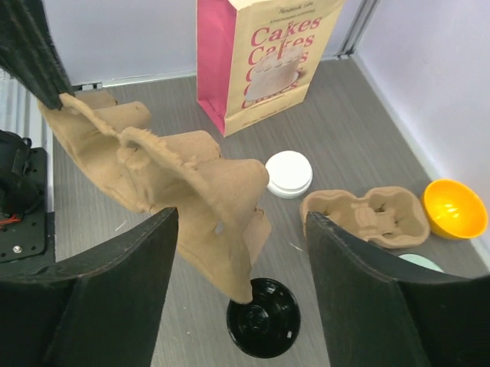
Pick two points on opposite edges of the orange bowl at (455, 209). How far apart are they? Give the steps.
Actual span ≈ 10.8 cm
Edge pixels: (445, 179), (464, 237)
Apparent span = sqrt((464 - 445)^2 + (237 - 179)^2) = 61 px
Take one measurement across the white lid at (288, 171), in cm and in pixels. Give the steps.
Actual span ≈ 8.9 cm
Edge pixels: (287, 150), (291, 197)
Apparent span = sqrt((291 - 287)^2 + (197 - 150)^2) = 47 px
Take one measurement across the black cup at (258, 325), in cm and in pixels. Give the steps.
Actual span ≈ 8.8 cm
Edge pixels: (238, 346), (291, 293)
Apparent span = sqrt((291 - 238)^2 + (346 - 293)^2) = 75 px
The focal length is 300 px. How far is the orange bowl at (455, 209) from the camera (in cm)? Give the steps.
Distance from the camera = focal length * actual span / apparent span = 300 * 10.8 / 61 = 53.1 cm
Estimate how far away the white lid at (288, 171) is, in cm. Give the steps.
Distance from the camera = focal length * actual span / apparent span = 300 * 8.9 / 47 = 56.8 cm
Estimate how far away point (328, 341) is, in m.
0.111
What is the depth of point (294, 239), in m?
0.514
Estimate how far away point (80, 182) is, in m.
0.519
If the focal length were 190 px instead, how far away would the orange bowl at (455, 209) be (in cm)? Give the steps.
Distance from the camera = focal length * actual span / apparent span = 190 * 10.8 / 61 = 33.6 cm
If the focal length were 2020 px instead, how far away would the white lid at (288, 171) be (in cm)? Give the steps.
Distance from the camera = focal length * actual span / apparent span = 2020 * 8.9 / 47 = 382.5 cm
